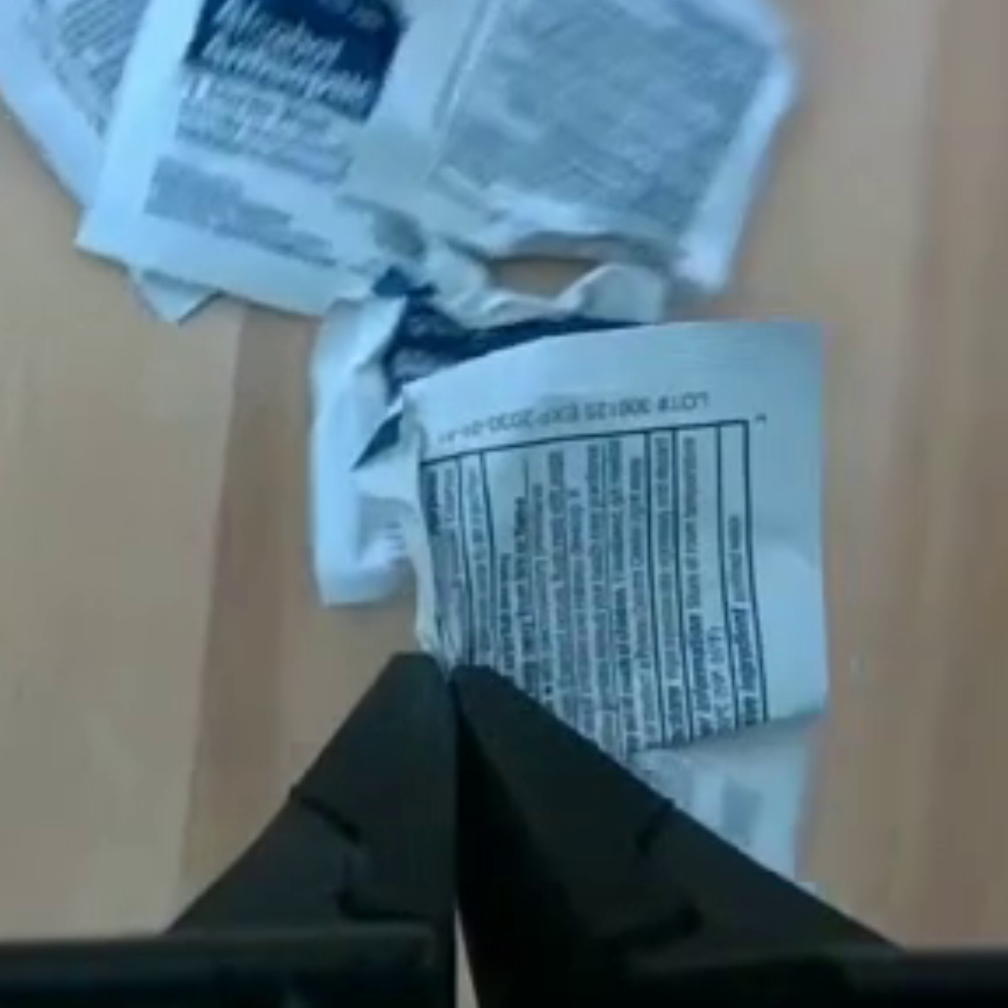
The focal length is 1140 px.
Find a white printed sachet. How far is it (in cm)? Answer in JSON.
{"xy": [593, 85], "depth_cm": 14.4}
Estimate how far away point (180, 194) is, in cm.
13.9
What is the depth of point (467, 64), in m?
0.14
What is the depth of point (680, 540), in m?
0.14
